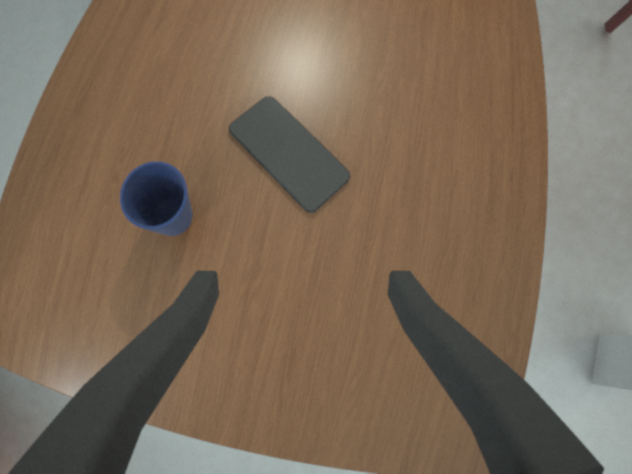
From the fingertips, the distance to pixel (49,334) comes to 44.2 centimetres.
In the gripper's camera frame, the direction toward pixel (406,403) is down.
Laterally, the phone lies away from the gripper tips by 1.0 centimetres to the left.
Measured sideways from the fingers, the position of the cup is 16.7 centimetres to the left.
Pixel (406,403) is positioned to the gripper's right.
Ignoring sideways offset, the phone is ahead of the fingertips along the gripper's pointing direction by 37.0 centimetres.
